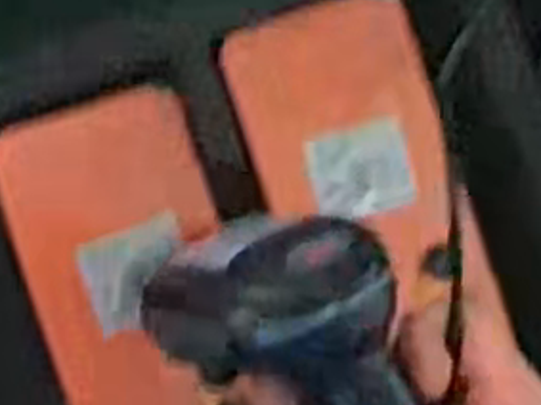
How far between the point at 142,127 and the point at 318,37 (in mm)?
80

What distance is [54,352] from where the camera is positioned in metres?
0.522

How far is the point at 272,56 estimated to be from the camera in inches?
21.22

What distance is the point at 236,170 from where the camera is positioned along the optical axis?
534 millimetres

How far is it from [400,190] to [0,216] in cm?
15.7

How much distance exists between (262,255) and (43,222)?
0.110m

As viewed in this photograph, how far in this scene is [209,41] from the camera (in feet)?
1.751

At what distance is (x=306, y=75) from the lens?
543mm

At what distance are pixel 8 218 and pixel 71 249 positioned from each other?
0.027 m

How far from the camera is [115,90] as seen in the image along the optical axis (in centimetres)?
52.6

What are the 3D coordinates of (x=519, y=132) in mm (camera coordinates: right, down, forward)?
(102, -28, 557)

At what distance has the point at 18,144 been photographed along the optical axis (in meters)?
0.517

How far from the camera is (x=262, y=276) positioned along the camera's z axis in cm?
44.6

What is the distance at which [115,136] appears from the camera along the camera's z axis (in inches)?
20.70

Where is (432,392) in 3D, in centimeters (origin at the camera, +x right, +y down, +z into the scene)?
(5.4, 6.3, 44.8)

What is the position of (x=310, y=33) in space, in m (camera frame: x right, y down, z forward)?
(0.016, -0.068, 0.546)
